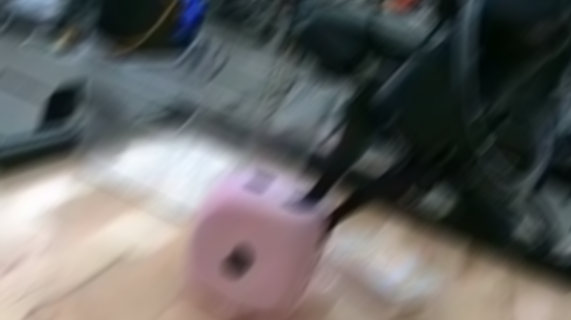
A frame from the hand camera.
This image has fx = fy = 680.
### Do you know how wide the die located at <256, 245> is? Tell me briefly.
Close to 84 mm.

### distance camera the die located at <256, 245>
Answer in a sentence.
It's about 428 mm away.

